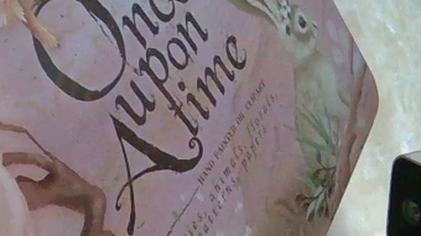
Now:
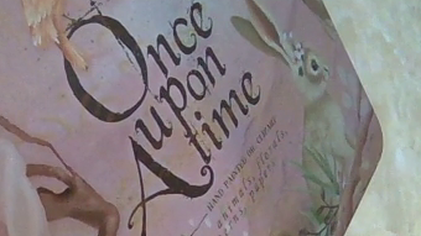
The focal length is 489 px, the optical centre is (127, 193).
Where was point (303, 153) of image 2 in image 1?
[296, 116]
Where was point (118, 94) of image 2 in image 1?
[94, 71]
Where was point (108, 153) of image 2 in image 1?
[88, 134]
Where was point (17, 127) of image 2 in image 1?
out of view
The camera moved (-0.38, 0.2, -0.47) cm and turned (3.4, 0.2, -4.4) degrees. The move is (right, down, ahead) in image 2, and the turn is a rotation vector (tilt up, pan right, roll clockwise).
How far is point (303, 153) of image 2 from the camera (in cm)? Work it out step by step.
Match in image 1: (296, 116)
Lens distortion: small
Corrected for the turn = (296, 116) rotated by (-3.4, -0.2, 4.4) degrees = (297, 159)
Shift in x = 297 − 303 = -6 px, too small to triangulate
Estimated depth ≈ 17.5 cm
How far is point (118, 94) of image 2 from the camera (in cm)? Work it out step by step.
Match in image 1: (94, 71)
Lens distortion: small
Corrected for the turn = (94, 71) rotated by (-3.4, -0.2, 4.4) degrees = (101, 99)
Shift in x = 101 − 118 = -17 px
Pixels from centre = 101 − 127 = -26 px
Depth = (focal length × move right − pixels from centre × move ahead) ÷ shift = (489 × (-0.38) − (-26) × (-0.47)) ÷ (-17) = (-185.82 − 12.22) ÷ (-17) = -198.04 ÷ (-17) = 11.6 cm
